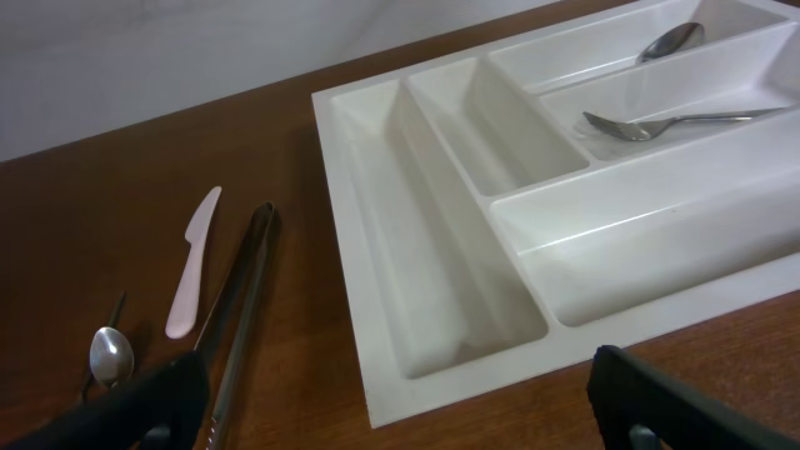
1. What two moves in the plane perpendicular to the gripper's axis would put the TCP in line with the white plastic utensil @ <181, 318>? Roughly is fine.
left: 6 inches, then down: 5 inches
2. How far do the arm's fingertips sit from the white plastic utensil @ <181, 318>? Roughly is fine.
10 inches
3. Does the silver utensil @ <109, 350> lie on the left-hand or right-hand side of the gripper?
left
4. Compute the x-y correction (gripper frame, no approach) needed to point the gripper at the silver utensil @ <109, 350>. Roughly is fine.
left: 8 inches, then down: 5 inches
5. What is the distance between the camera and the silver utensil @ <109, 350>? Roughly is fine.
11 inches
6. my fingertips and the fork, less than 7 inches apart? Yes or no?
no
